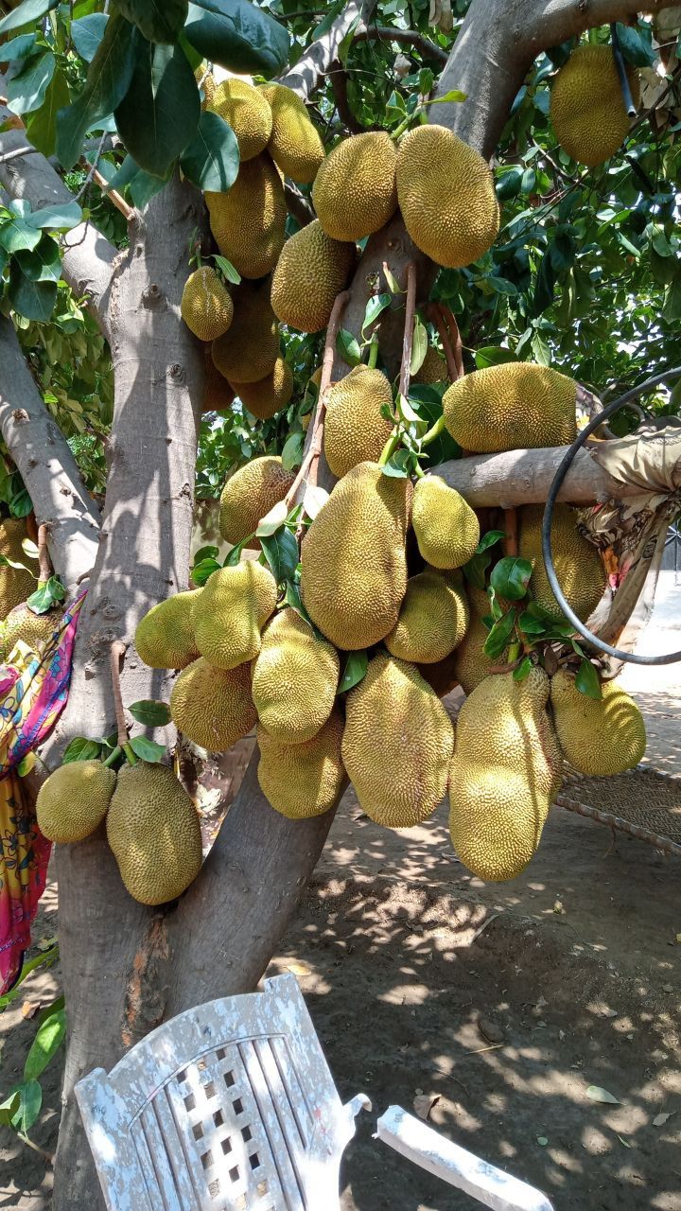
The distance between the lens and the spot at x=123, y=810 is 2.1 m.
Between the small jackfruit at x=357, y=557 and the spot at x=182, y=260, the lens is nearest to the small jackfruit at x=357, y=557.
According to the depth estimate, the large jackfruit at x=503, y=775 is 1.9 m from the camera.
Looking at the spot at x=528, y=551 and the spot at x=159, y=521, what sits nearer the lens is the spot at x=528, y=551.
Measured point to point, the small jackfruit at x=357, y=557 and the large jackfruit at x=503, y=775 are 0.5 m apart.
